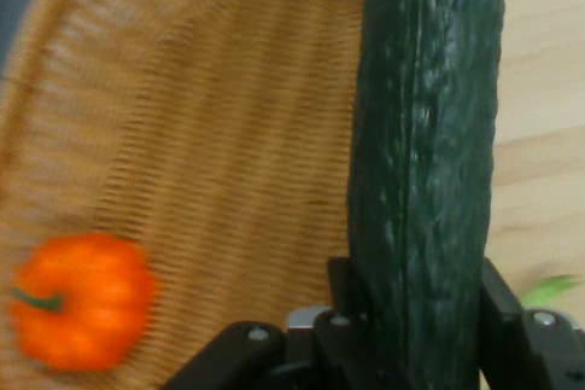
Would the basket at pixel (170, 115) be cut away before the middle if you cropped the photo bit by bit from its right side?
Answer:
no
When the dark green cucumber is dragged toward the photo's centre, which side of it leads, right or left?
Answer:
left
